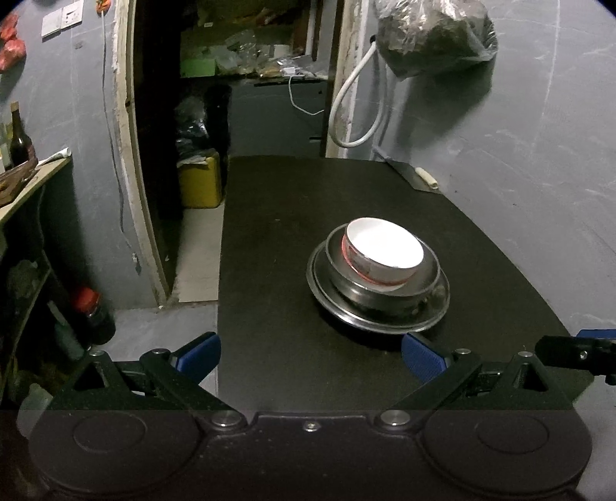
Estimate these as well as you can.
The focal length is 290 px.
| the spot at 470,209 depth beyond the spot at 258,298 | 9 inches |
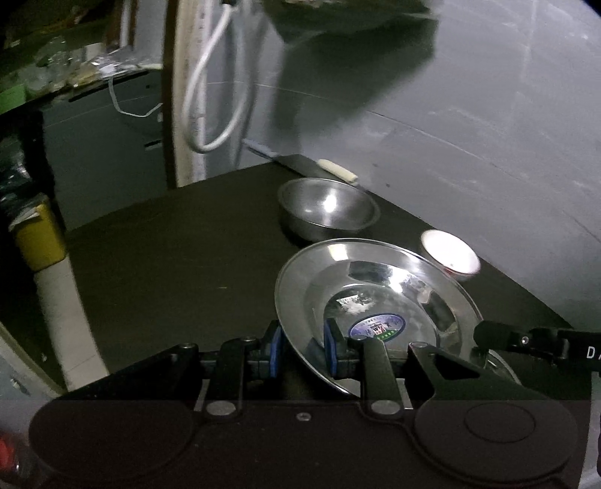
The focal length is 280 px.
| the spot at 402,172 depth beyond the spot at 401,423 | 15 inches |
